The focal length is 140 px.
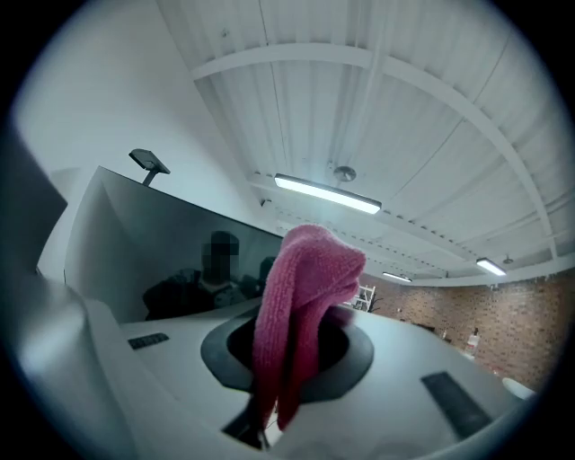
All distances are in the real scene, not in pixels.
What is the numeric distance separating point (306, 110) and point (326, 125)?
22.3 cm

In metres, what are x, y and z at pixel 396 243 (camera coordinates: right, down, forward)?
(2.439, 0.313, 2.586)

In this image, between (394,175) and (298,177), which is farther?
(298,177)

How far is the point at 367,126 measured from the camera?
871 millimetres

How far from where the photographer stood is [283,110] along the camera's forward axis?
3.370 ft

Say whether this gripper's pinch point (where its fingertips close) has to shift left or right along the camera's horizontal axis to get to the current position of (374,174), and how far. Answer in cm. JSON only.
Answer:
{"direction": "right", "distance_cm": 96.4}

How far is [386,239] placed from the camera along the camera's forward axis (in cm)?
266.4

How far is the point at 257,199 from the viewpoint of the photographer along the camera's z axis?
9.307 feet

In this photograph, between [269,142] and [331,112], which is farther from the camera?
[269,142]

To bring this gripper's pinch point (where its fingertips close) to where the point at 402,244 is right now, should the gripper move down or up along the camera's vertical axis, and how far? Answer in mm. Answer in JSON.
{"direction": "down", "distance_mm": 297}

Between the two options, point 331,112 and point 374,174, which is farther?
point 374,174

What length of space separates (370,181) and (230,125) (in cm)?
183.1

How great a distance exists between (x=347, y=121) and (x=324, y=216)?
87.54 inches

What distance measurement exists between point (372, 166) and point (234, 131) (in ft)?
5.58

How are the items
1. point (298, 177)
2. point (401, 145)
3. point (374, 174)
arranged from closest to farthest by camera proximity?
point (401, 145), point (374, 174), point (298, 177)

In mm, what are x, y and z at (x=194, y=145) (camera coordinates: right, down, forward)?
(-968, -857, 1100)

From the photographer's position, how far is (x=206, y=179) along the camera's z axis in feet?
4.71

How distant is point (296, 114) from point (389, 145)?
2.914ft

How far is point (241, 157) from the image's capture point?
186.0cm

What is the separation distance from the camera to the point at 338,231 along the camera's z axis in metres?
3.44

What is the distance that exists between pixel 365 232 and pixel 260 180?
2.46m

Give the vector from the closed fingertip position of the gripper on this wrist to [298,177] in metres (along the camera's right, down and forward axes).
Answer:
(0.155, -0.816, 1.812)

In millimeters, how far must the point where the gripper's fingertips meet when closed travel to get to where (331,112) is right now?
1348

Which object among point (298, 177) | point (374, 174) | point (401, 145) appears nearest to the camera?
point (401, 145)

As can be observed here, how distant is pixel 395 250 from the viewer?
2.98 metres

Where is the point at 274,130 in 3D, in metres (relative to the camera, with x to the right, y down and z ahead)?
(-0.154, -1.072, 1.283)

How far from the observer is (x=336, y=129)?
3.393ft
